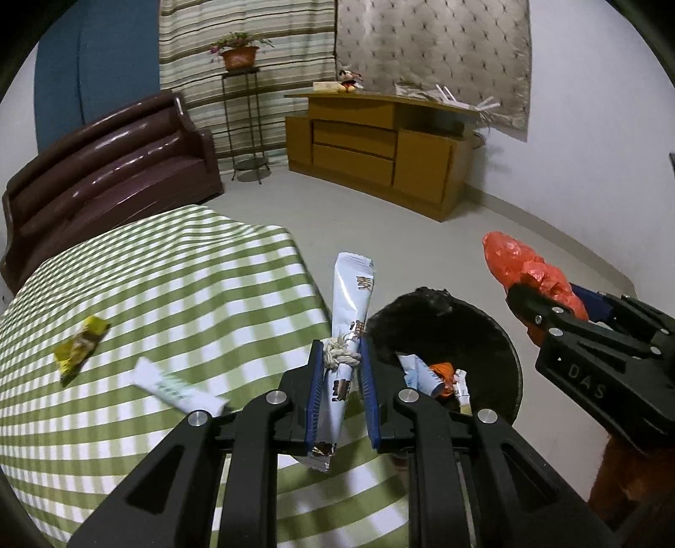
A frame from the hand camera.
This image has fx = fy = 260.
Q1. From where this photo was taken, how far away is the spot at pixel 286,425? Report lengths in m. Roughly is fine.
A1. 0.07

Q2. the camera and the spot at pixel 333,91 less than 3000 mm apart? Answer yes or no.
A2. yes

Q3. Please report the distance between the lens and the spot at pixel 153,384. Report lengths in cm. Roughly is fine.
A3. 13

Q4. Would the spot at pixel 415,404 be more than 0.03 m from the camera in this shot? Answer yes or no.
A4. yes

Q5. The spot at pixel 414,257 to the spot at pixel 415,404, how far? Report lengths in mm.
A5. 1185

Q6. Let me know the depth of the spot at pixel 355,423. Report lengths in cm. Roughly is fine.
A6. 13

